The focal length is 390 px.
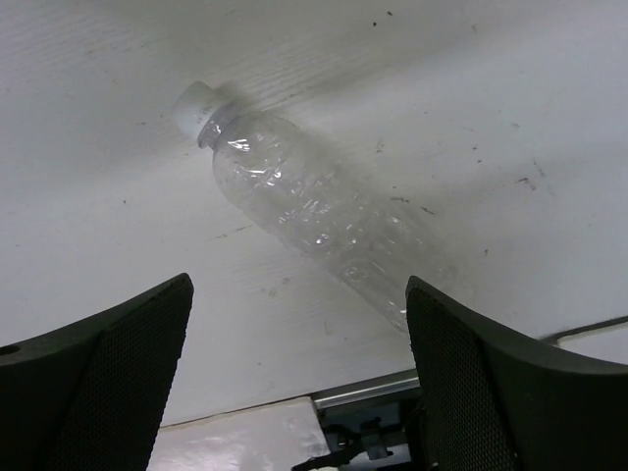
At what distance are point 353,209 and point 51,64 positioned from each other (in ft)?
0.74

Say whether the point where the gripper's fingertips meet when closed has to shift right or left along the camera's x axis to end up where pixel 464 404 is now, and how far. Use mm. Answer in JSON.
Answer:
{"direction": "right", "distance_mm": 42}

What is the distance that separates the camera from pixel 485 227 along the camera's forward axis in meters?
0.27

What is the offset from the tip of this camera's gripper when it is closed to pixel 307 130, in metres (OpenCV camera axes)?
(0.002, -0.091, 0.109)

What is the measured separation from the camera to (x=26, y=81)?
25.7 cm

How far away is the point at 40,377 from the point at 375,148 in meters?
0.23

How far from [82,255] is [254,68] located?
0.20 metres

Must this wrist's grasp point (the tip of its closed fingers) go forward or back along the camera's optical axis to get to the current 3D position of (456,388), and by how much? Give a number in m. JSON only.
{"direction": "back", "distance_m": 0.055}

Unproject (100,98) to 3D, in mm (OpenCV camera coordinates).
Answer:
(-145, -97, 258)

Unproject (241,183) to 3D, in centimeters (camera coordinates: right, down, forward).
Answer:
(-5.1, -4.1, 27.2)

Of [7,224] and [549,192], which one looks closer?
[549,192]

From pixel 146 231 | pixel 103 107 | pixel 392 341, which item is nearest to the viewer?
pixel 103 107

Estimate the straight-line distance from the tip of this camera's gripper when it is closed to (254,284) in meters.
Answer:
0.15

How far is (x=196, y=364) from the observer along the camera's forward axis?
12.82 inches

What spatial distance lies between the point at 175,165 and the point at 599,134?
0.29m

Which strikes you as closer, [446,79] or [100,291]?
[446,79]

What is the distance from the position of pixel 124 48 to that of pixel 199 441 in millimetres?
327

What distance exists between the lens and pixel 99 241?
0.29m

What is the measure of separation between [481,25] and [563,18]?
0.158 feet

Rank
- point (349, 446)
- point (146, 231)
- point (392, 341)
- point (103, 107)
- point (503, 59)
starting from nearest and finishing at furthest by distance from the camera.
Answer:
1. point (503, 59)
2. point (103, 107)
3. point (146, 231)
4. point (392, 341)
5. point (349, 446)

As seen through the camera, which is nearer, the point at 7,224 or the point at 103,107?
the point at 103,107

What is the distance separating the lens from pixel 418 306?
0.13 m

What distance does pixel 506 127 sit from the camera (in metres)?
0.25

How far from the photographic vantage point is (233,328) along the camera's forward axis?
31.2 centimetres

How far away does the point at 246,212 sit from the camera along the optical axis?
279 mm

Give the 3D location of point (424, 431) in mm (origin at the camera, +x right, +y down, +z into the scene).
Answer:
(84, 144, 290)

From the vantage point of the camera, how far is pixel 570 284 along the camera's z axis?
0.934 ft
